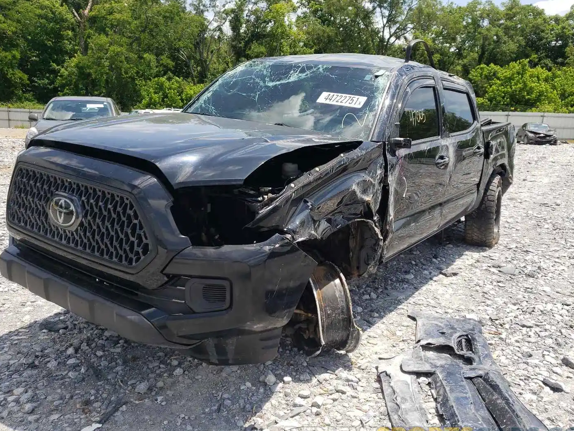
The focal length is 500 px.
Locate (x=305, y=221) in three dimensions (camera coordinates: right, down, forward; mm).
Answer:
(96, 30, 2563)

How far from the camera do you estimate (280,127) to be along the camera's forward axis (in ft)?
11.0

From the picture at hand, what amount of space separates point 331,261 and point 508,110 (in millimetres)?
38193

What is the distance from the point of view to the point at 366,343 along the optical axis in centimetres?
355

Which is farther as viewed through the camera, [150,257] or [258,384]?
[258,384]

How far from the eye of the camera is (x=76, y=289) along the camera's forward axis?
248cm

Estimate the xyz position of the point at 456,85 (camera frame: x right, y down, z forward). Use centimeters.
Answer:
(168, -128, 498)

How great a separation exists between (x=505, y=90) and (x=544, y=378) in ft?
137

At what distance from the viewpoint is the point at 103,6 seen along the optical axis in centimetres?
4258

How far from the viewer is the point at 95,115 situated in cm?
1162

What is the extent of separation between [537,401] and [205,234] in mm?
2184

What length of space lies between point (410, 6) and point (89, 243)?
50832mm

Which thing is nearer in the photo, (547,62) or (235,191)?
(235,191)

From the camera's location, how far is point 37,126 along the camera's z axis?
10.4m

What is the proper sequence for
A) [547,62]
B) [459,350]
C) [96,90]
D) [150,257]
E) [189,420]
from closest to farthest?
[150,257] → [189,420] → [459,350] → [96,90] → [547,62]

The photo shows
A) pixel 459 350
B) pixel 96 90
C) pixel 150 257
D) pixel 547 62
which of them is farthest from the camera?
pixel 547 62

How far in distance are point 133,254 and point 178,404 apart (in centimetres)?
99

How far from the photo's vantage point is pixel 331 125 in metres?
3.48

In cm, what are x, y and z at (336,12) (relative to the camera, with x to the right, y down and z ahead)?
(459, -1864, 4648)

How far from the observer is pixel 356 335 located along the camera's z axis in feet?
10.5

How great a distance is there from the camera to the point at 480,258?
5682 mm

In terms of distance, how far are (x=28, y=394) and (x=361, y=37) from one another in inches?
1883

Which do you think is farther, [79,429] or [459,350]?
[459,350]
